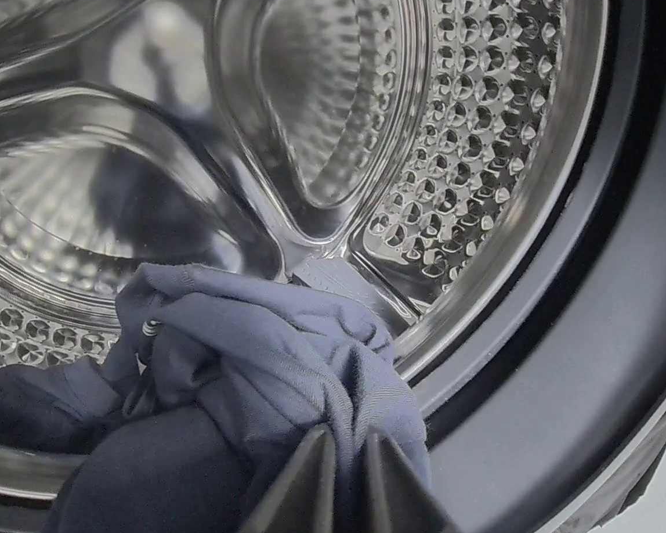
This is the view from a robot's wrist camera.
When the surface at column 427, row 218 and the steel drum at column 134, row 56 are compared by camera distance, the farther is the surface at column 427, row 218.
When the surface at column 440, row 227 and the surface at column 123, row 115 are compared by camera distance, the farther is the surface at column 440, row 227.
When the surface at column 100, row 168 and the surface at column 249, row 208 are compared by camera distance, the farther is the surface at column 249, row 208.
